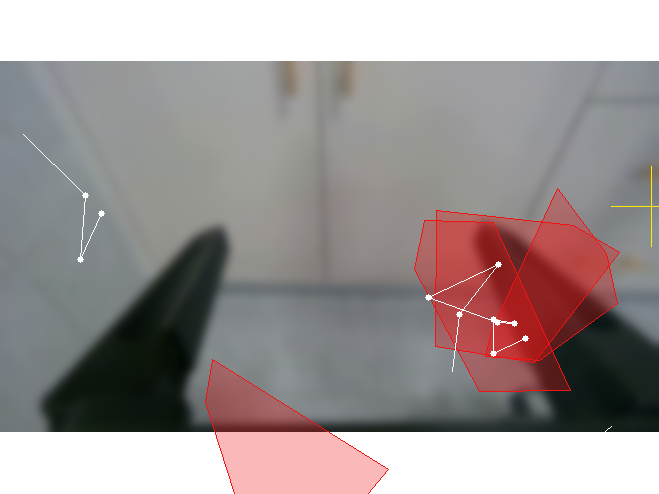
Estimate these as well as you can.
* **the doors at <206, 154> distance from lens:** 60.0 cm
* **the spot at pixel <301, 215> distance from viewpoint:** 69.9 cm
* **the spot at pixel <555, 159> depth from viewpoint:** 59.5 cm
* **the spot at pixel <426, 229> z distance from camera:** 72.0 cm
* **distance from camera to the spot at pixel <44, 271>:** 54.1 cm
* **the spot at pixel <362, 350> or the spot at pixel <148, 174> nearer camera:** the spot at pixel <148, 174>
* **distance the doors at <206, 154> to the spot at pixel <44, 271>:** 32.6 cm
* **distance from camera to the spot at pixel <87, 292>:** 63.1 cm
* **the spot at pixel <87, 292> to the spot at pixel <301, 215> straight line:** 43.6 cm
